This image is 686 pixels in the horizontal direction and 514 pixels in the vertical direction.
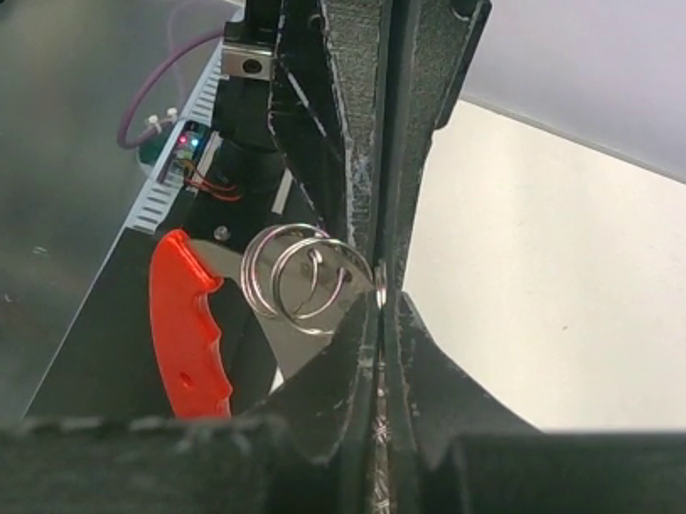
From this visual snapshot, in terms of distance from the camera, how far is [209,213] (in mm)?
622

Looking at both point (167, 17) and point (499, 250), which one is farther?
point (167, 17)

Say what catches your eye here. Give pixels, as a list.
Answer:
- red key (186,324)

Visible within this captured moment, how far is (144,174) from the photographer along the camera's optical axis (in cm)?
63.6

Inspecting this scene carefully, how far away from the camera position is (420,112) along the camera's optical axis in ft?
0.54

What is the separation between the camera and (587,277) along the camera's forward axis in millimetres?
723

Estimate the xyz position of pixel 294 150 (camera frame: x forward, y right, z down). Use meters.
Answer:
(0.203, -0.015, -0.033)

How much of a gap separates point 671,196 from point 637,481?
92.8 cm

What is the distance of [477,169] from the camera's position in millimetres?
773

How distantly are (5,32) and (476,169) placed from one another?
527 mm

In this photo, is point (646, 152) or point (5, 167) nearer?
point (5, 167)

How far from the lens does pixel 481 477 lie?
33mm

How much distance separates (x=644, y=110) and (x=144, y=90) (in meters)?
0.66

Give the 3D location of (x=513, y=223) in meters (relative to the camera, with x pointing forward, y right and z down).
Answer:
(0.737, 0.194, -0.039)

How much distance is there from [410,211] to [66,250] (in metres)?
0.47

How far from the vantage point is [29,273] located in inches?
21.63

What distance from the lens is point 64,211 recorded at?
0.59 meters

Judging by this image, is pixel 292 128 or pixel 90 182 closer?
pixel 292 128
